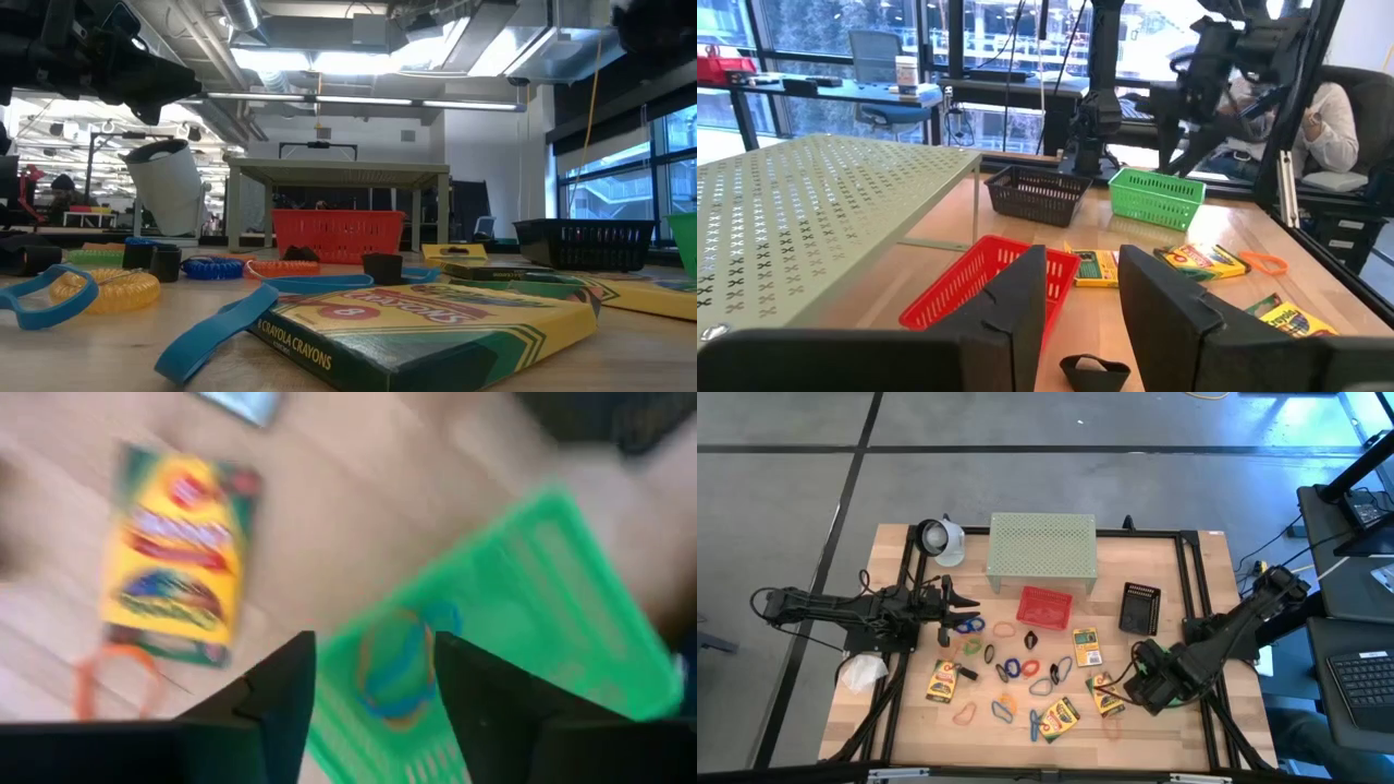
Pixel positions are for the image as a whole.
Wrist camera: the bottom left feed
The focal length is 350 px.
Would you say the green basket at (522, 578) is left or right of the gripper? right
Depth of the green basket at (522, 578) from the viewer? Spell it out. twenty centimetres
